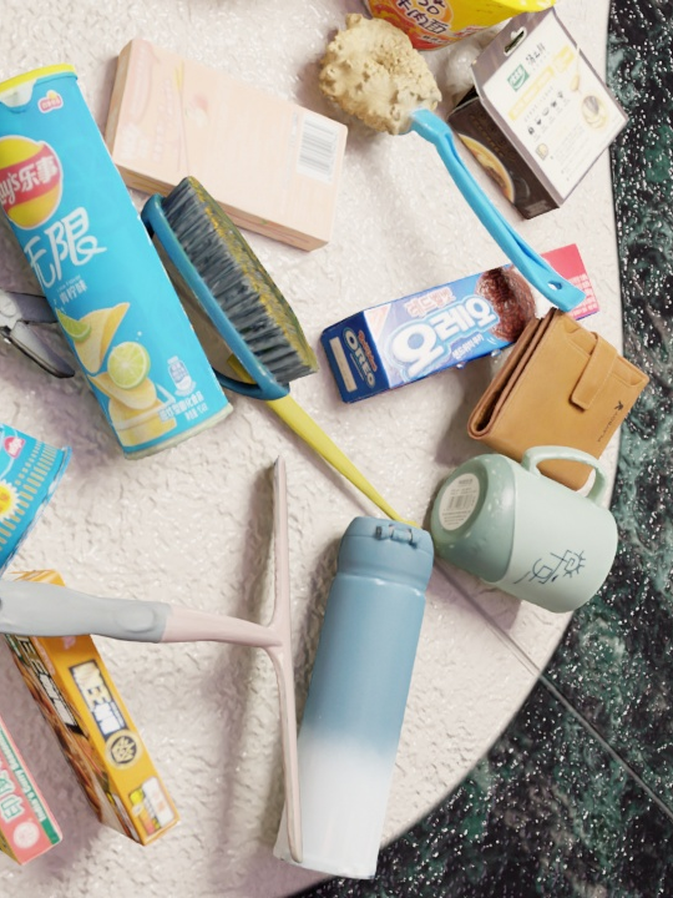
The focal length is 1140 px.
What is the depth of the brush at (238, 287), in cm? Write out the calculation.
Opposite edges: (179, 182), (282, 397)
True span parallel to the image plane ≈ 14.4 cm
Apparent span = √((282 - 179)² + (397 - 182)²) = 238 px
Depth = focal length × true span / apparent span = 1140 × 14.4 / 238 = 69.0 cm
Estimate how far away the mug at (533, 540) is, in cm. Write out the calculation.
Opposite edges: (428, 529), (617, 529)
True span parallel to the image plane ≈ 13.0 cm
Apparent span = 617 - 428 = 189 px
Depth = focal length × true span / apparent span = 1140 × 13.0 / 189 = 78.4 cm
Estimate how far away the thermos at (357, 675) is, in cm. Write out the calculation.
Opposite edges: (387, 519), (321, 871)
True span parallel to the image plane ≈ 22.6 cm
Apparent span = √((387 - 321)² + (871 - 519)²) = 358 px
Depth = focal length × true span / apparent span = 1140 × 22.6 / 358 = 72.0 cm
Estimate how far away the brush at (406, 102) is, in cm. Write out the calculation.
Opposite edges: (323, 54), (584, 295)
True span parallel to the image plane ≈ 24.0 cm
Apparent span = √((584 - 323)² + (295 - 54)²) = 355 px
Depth = focal length × true span / apparent span = 1140 × 24.0 / 355 = 77.1 cm
